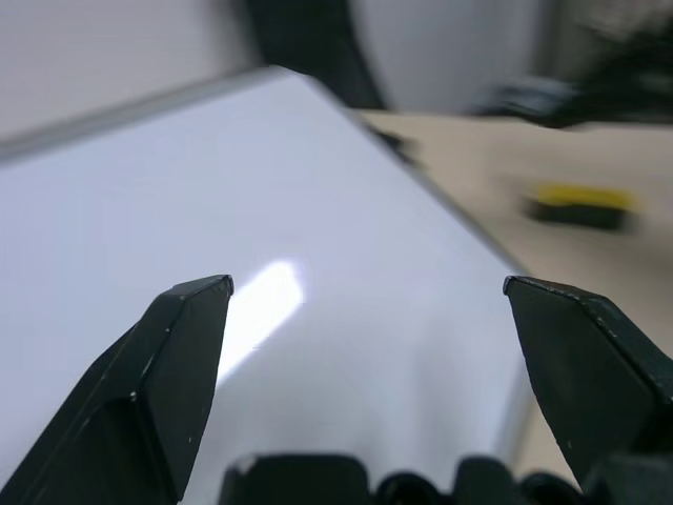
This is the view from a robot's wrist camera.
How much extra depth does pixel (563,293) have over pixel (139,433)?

0.8 inches.

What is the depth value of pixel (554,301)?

3.2 inches.

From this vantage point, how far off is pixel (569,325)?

3.0 inches.

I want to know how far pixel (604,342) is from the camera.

2.7 inches.

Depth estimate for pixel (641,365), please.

2.4 inches.

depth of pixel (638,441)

2.5 inches.

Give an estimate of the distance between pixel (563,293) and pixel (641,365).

0.8 inches.

